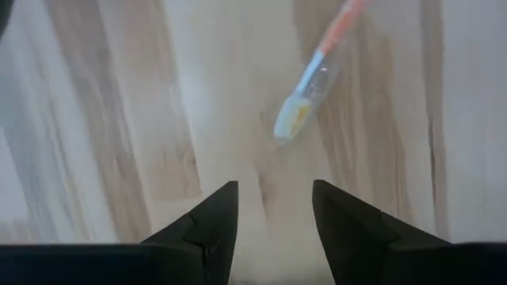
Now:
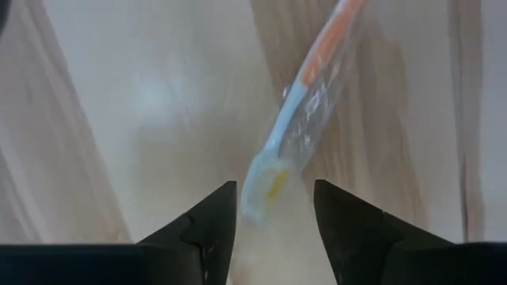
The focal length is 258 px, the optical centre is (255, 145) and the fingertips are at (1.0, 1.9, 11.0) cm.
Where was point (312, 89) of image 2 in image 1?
[327, 57]
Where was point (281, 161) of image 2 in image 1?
[304, 99]
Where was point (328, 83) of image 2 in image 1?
[338, 54]
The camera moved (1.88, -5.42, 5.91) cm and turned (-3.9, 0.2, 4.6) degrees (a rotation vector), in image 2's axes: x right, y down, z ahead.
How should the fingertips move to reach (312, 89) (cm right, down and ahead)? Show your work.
Match in image 1: (327, 57)
Lens distortion: small
With the camera's turn undone = (327, 57) rotated by (3.9, -0.2, -4.6) degrees = (320, 31)
Parallax in y = 31 − 89 = -58 px
Pixels from centre = 31 − 145 = -114 px
Depth = (focal length × move down − pixels from centre × move ahead) / parallax = (258 × (-5.42) − (-114) × 5.91) / (-58) = (-1398.36 − (-673.74)) / (-58) = -724.62 / (-58) = 12.5 cm
Right of the camera = (x − centre x) × depth / focal length = (312 − 255) × 12.5 / 258 = 2.8 cm
Down from the camera = (y − centre y) × depth / focal length = (89 − 145) × 12.5 / 258 = -2.7 cm
From the fingertips = (right, down, depth) − fingertips = (2.8, -2.7, 12.5) − (1.0, 1.9, 11.0) = (1.8, -4.6, 1.5) cm
If I closed now, would that point be between the fingertips? no
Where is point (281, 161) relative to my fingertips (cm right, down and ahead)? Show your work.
Match in image 1: (304, 99)
Lens distortion: small
With the camera's turn undone = (304, 99) rotated by (3.9, -0.2, -4.6) degrees = (299, 77)
Parallax in y = 77 − 161 = -84 px
Pixels from centre = 77 − 145 = -68 px
Depth = (focal length × move down − pixels from centre × move ahead) / parallax = (258 × (-5.42) − (-68) × 5.91) / (-84) = (-1398.36 − (-401.88)) / (-84) = -996.48 / (-84) = 11.9 cm
Right of the camera = (x − centre x) × depth / focal length = (281 − 255) × 11.9 / 258 = 1.2 cm
Down from the camera = (y − centre y) × depth / focal length = (161 − 145) × 11.9 / 258 = 0.7 cm
From the fingertips = (right, down, depth) − fingertips = (1.2, 0.7, 11.9) − (1.0, 1.9, 11.0) = (0.2, -1.2, 0.9) cm
If I closed now, would that point be between the fingertips? maybe
